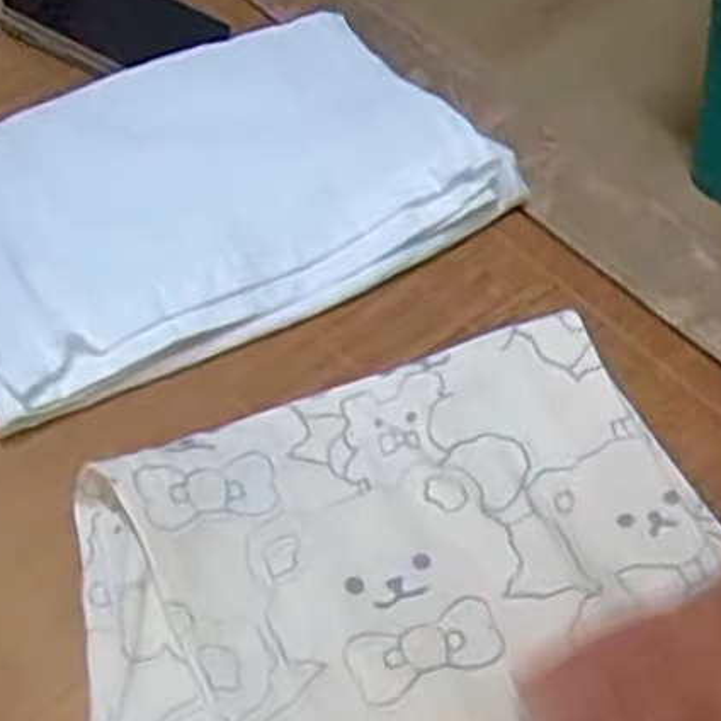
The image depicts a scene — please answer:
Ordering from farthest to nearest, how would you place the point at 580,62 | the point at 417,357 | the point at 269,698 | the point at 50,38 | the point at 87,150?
the point at 580,62 → the point at 50,38 → the point at 87,150 → the point at 417,357 → the point at 269,698

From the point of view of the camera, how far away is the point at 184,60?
2.082 feet

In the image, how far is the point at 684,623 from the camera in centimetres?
37.9

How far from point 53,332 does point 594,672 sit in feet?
0.98

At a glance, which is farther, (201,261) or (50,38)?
(50,38)

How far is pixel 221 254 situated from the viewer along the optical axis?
0.55 m

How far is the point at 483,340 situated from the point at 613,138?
3.892 ft

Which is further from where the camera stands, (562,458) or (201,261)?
(201,261)

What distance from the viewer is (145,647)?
1.462 feet

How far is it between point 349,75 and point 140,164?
126 millimetres

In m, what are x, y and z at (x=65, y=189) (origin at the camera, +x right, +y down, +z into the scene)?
(-0.154, -0.089, 0.574)

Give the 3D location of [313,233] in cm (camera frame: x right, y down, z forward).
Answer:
(-2.4, -6.5, 56.2)

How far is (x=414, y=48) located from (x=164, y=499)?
3.554 ft

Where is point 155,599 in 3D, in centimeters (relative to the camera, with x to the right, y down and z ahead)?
(-8.6, 10.1, 45.3)

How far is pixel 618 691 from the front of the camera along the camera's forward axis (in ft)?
1.20

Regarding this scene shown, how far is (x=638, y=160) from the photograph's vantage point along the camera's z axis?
1672 mm

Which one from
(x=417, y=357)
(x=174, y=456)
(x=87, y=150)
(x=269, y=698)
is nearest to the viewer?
(x=269, y=698)

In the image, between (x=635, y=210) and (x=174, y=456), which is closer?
(x=174, y=456)

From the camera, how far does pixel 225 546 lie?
461 mm

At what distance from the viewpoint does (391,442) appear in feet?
1.66

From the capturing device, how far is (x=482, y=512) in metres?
0.48

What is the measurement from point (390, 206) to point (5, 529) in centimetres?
24.9

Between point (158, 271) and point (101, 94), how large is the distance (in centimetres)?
13.8
